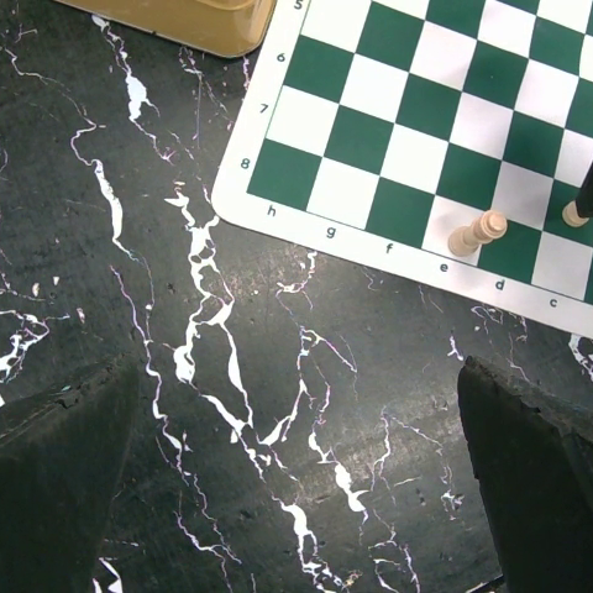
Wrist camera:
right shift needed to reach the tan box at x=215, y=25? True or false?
false
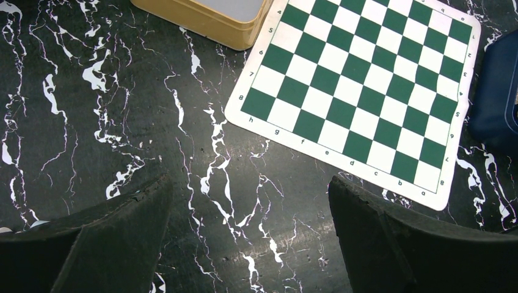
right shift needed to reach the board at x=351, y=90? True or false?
true
